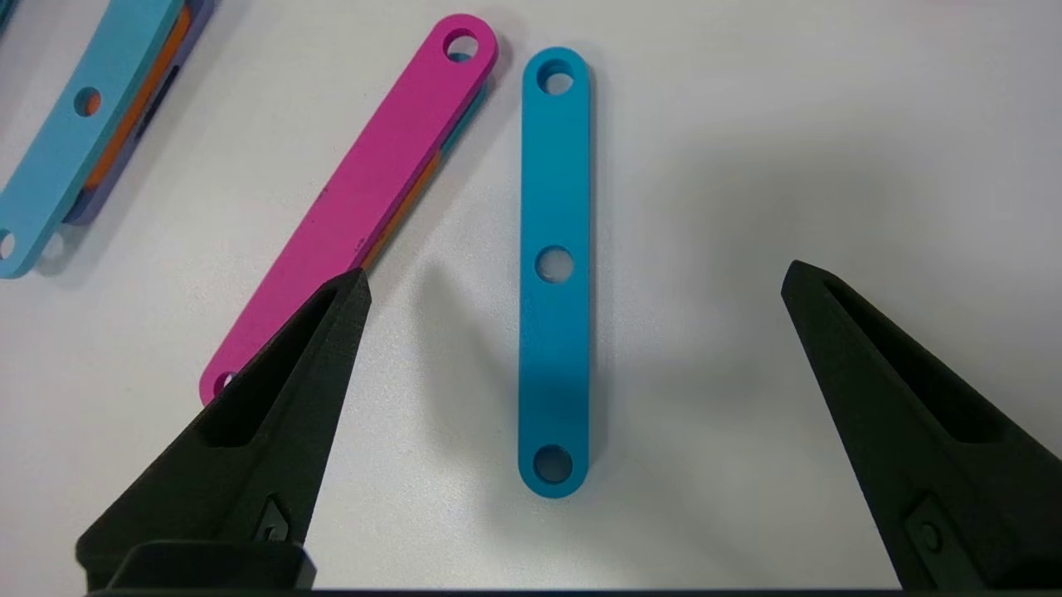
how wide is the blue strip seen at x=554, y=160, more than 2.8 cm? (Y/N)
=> N
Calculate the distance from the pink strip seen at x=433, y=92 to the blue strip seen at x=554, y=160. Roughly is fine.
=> 4 cm
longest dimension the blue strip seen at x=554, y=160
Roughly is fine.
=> 12 cm
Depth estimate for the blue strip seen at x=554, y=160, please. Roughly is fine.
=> 14 cm
